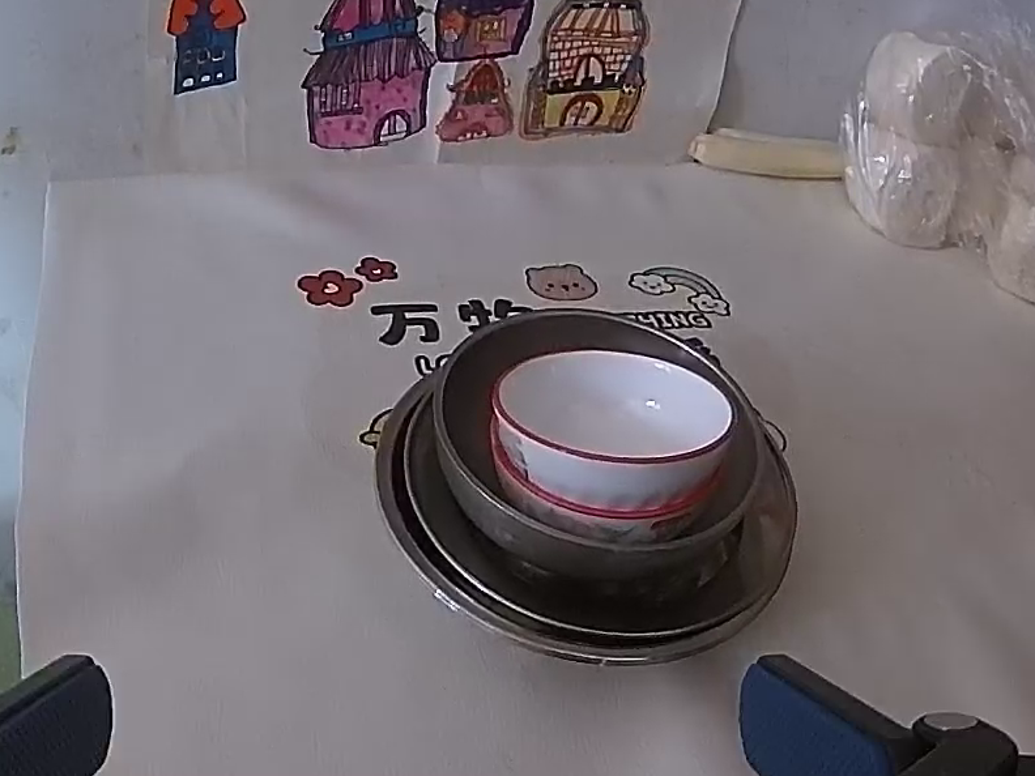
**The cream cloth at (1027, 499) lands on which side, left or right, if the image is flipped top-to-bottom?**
right

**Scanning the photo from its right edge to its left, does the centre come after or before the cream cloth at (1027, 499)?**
after

